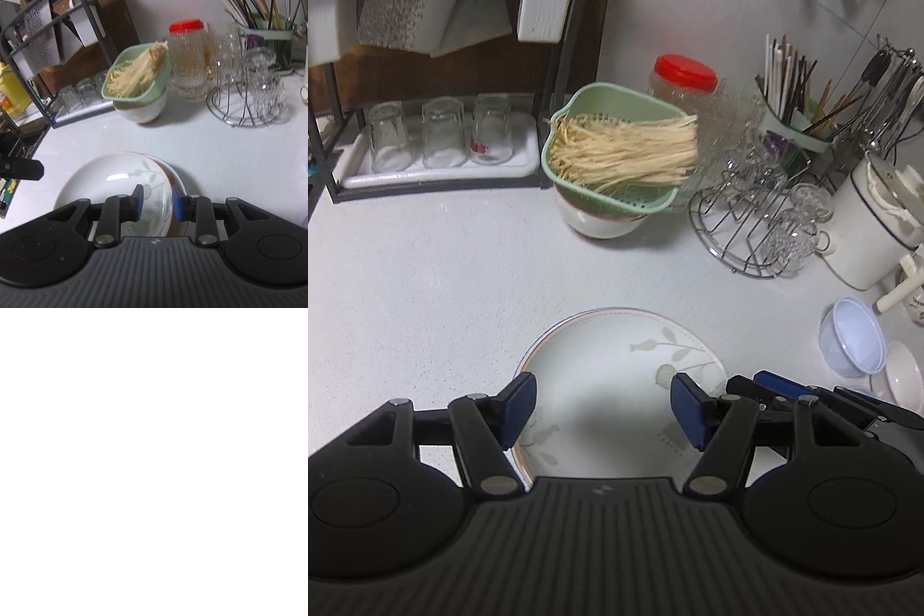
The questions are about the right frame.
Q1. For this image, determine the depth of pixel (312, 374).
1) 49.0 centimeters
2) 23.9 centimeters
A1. 2)

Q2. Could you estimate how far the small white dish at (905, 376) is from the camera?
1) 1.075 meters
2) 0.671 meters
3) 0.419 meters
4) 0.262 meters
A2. 3)

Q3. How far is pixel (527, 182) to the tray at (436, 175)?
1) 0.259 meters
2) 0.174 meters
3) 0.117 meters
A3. 3)

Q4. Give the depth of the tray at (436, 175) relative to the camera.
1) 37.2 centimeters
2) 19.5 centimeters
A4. 1)

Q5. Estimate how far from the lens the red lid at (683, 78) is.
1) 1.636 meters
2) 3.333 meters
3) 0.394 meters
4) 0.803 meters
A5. 3)

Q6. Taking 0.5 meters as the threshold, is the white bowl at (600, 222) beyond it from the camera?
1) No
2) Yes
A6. 1)

